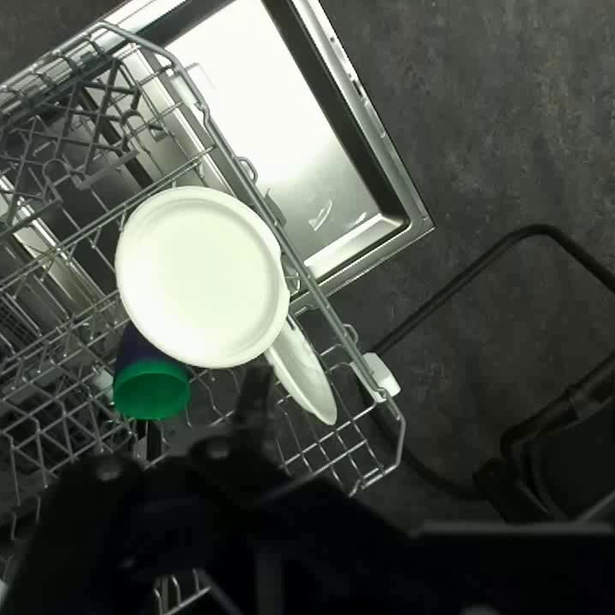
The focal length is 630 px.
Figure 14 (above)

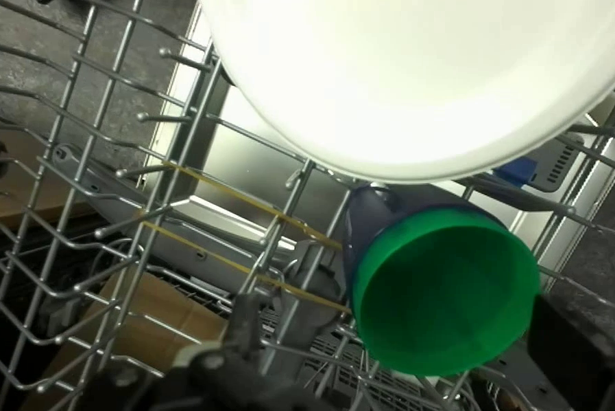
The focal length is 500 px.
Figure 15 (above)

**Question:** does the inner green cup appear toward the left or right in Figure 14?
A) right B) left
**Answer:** B

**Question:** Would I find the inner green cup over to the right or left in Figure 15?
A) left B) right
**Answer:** B

